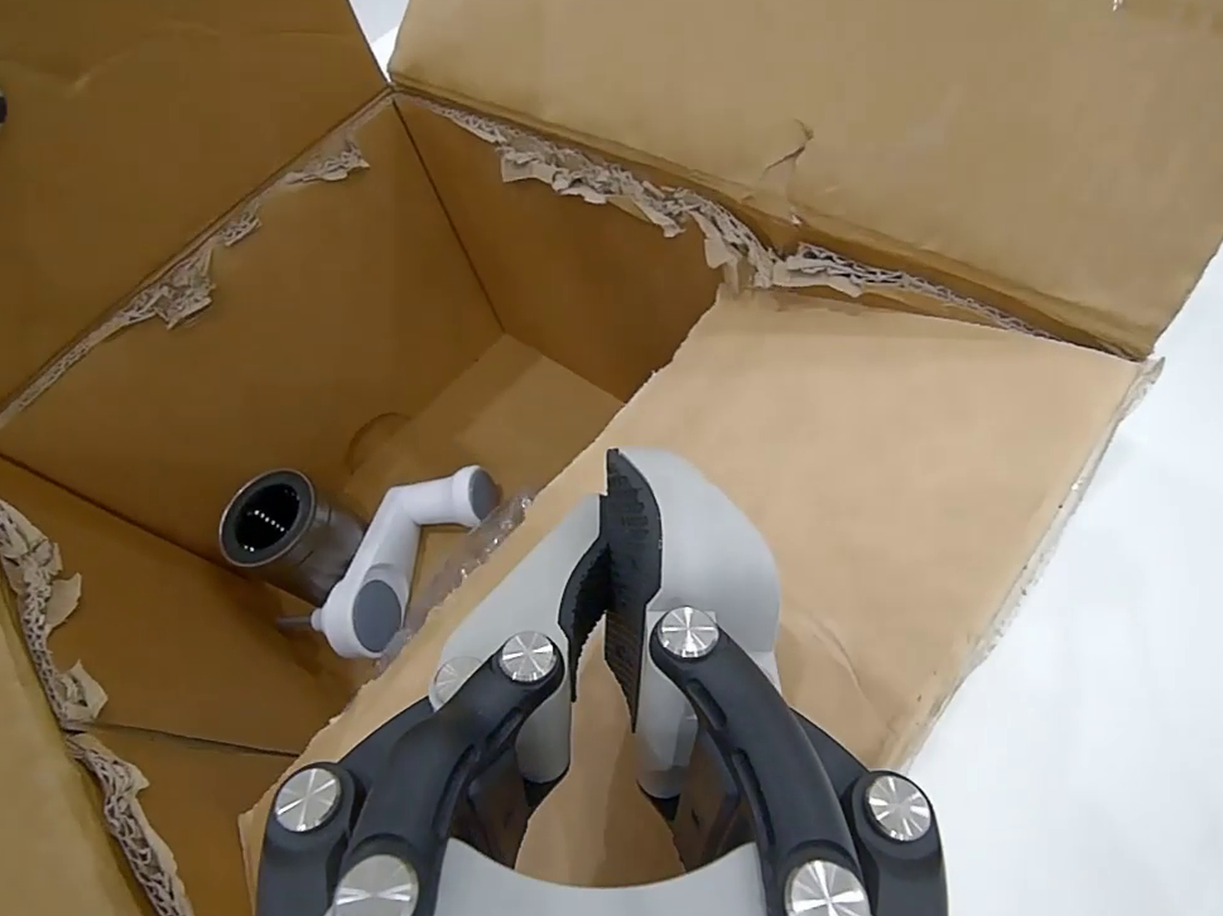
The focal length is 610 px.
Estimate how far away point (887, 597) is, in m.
0.129
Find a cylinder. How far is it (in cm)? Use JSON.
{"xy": [285, 535], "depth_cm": 27.3}
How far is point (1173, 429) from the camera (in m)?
0.274
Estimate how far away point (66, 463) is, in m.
0.247
